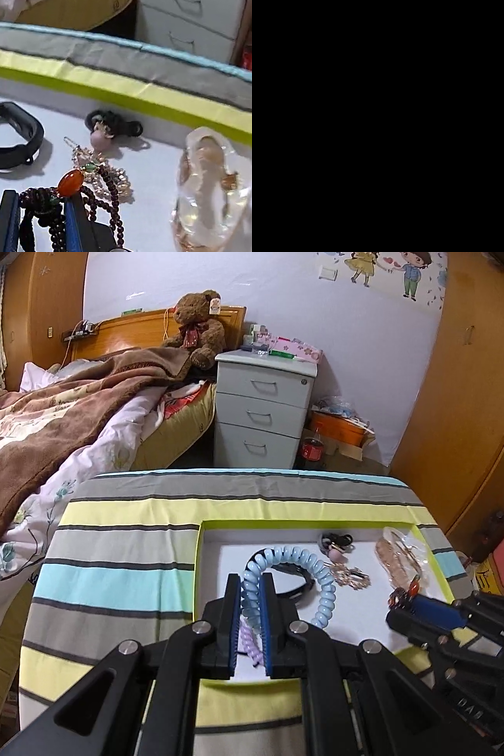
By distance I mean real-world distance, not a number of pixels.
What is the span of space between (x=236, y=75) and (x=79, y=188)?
26.8 centimetres

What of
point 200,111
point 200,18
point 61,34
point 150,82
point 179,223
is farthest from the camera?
point 200,18

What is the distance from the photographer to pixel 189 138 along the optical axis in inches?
7.80

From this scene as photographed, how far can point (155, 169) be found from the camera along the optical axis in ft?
0.709

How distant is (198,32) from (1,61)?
0.789 meters

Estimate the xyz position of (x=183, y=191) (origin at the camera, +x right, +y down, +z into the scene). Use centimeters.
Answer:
(3.4, 3.6, 16.4)

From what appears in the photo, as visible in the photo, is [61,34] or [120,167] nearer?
[120,167]

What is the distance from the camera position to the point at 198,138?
0.198m

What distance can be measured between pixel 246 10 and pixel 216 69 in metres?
0.679

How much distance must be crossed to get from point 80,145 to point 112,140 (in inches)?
1.00

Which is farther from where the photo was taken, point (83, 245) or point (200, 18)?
point (200, 18)

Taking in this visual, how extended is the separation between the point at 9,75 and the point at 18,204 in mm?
165

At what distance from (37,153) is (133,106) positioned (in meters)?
0.080

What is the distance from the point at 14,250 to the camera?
0.083 m

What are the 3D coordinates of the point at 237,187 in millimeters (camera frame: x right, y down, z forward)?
(71, 36, 170)

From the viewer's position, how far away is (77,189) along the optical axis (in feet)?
0.366

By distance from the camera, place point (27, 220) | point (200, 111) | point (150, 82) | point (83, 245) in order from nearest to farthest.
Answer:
point (83, 245), point (27, 220), point (200, 111), point (150, 82)

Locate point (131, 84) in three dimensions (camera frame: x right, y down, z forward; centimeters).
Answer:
(0.6, -3.9, 28.5)

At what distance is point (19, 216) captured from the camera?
10.3 cm

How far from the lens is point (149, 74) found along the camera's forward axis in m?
0.300

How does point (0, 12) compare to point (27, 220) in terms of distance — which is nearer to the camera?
point (27, 220)

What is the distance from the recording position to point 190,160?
184mm

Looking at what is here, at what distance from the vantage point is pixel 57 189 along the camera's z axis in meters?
0.113
